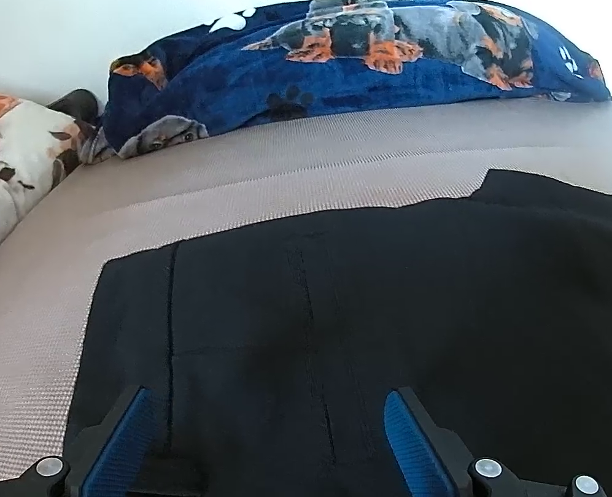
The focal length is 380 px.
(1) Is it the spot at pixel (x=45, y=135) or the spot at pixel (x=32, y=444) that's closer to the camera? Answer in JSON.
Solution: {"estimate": "spot at pixel (x=32, y=444)"}
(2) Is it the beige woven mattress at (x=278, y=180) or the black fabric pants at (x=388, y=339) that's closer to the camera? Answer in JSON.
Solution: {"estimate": "black fabric pants"}
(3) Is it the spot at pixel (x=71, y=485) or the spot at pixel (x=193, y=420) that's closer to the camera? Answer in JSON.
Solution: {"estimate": "spot at pixel (x=71, y=485)"}
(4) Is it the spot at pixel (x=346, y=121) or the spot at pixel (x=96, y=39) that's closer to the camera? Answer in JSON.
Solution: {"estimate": "spot at pixel (x=346, y=121)"}
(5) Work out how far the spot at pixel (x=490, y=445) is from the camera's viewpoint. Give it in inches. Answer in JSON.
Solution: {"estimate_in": 4.6}
